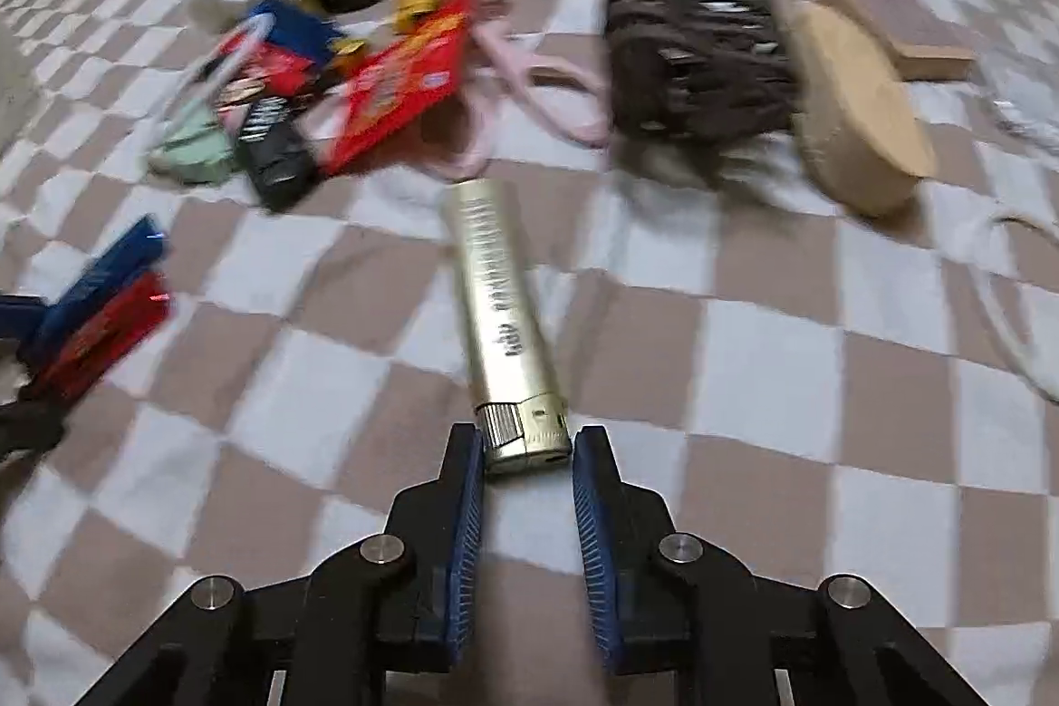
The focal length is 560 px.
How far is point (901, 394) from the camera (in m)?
0.126
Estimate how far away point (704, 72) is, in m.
0.132
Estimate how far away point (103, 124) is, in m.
0.224
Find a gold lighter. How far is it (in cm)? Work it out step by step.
Location: (512, 371)
Opposite edges: (462, 332), (535, 318)
Apparent size = √((535 − 462)² + (332 − 318)²) = 74 px
Real size ≈ 1.8 cm
Distance = focal length × real size / apparent size = 560 × 1.8 / 74 = 13.6 cm
